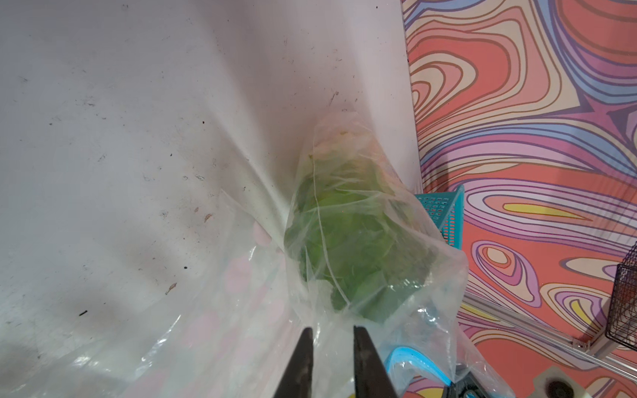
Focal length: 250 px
Seen from the camera, the point at (522, 47) lies at a depth of 36.4 centimetres.
The depth at the point at (478, 111) is 46.1 centimetres.
The point at (552, 154) is at a depth of 43.2 centimetres.
The point at (371, 121) is farther from the camera than the point at (213, 121) by 17.3 centimetres.
Seen from the camera, the point at (212, 136) lies at a depth of 22.2 centimetres.
The point at (82, 121) is at a depth of 16.4 centimetres.
The 3D distance between the point at (212, 136) and the point at (213, 121) comes to 1.2 centimetres.
